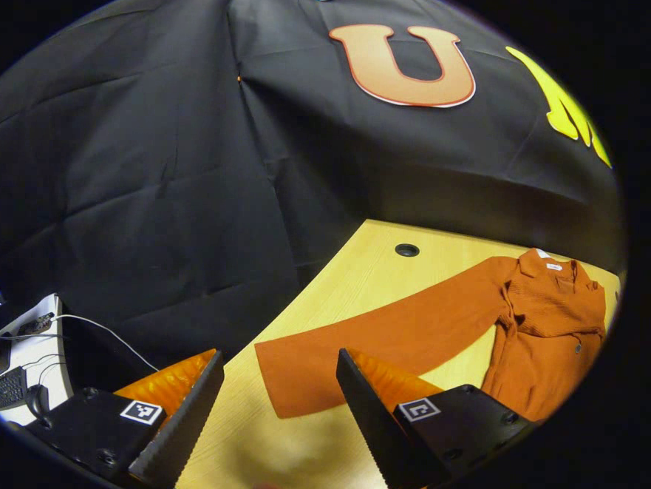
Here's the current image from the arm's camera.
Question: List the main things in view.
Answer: A rust-orange garment on a wooden table, a black backdrop with orange and yellow cutouts, two gripper jaws, and a white surface with cables are in view.

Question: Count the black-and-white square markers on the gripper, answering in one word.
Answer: Two

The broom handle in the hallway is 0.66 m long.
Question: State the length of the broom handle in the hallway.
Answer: 0.66 m

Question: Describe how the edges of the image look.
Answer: The view is a wide-angle one with curved, blacked-out corners.

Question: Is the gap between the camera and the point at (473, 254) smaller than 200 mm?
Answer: No.

